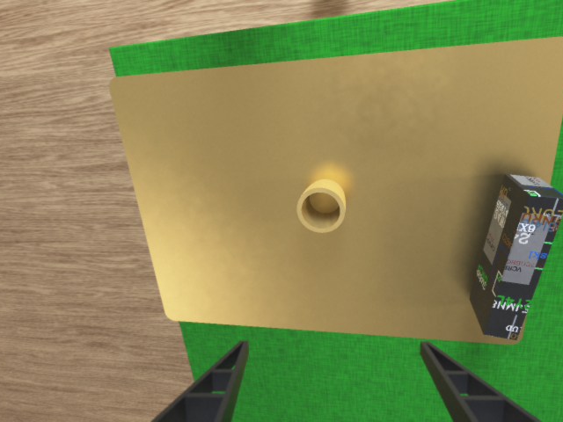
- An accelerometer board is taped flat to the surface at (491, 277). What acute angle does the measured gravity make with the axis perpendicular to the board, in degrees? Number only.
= 90
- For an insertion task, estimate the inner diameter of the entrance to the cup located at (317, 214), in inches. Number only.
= 1.5
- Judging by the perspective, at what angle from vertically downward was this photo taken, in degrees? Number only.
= 26
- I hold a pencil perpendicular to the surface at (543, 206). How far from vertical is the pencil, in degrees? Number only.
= 0
